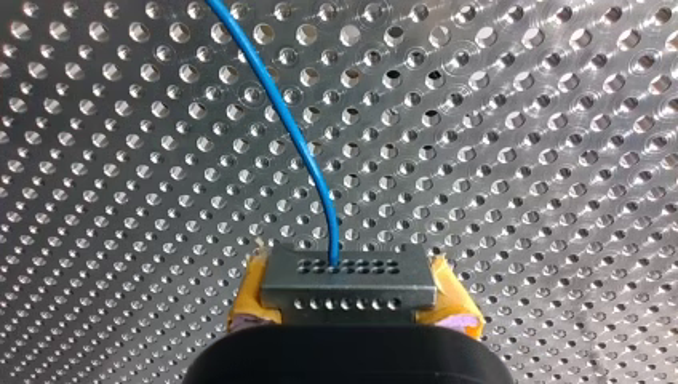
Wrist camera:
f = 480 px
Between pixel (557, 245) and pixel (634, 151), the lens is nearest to pixel (634, 151).
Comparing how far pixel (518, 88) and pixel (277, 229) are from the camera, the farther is pixel (277, 229).
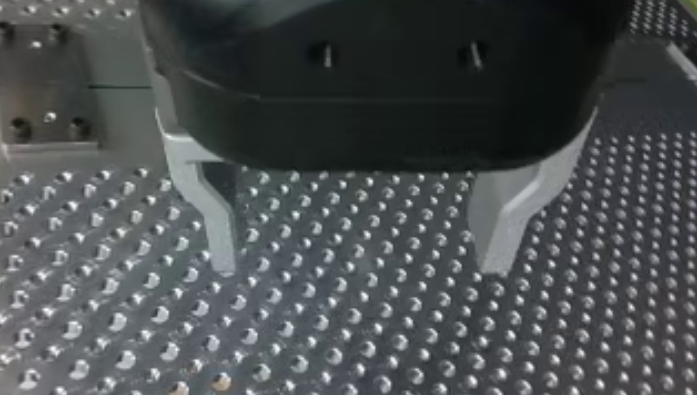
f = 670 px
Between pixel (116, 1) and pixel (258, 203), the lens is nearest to pixel (258, 203).
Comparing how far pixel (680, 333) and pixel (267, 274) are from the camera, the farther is pixel (680, 333).
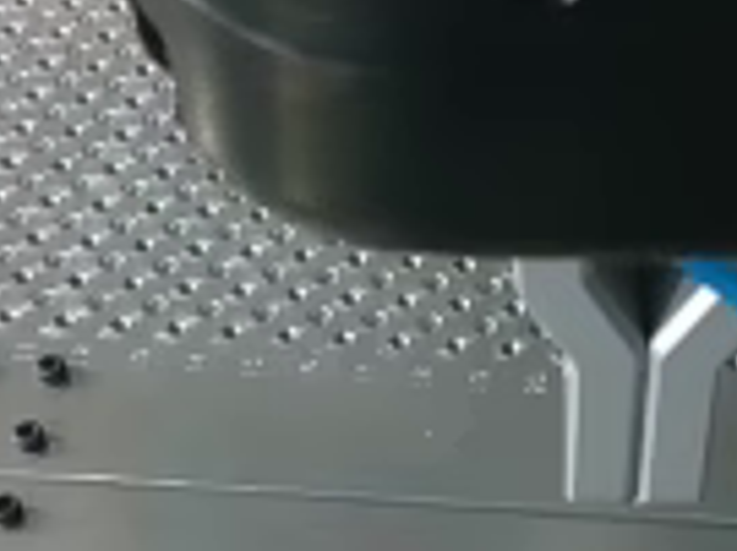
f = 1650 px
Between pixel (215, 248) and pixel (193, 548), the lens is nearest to pixel (193, 548).
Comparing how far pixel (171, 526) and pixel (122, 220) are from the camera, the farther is pixel (122, 220).
